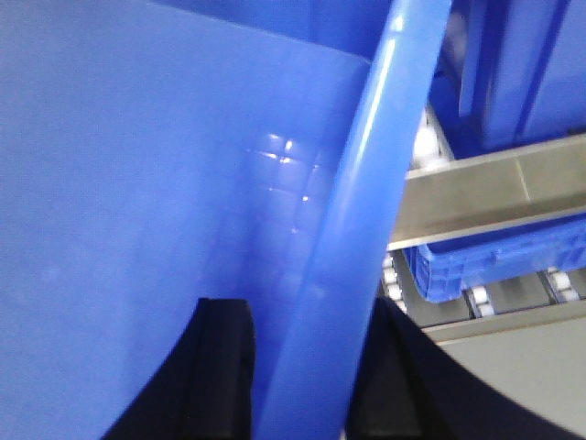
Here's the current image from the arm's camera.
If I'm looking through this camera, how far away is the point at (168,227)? 10.2 in from the camera.
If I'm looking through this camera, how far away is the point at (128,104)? 11.5 in from the camera.
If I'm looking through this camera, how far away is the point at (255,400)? 3.5 in from the camera.
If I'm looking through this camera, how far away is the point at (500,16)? 11.1 in from the camera.
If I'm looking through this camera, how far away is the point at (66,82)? 11.9 in from the camera.
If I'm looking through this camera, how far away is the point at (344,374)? 3.5 in from the camera.
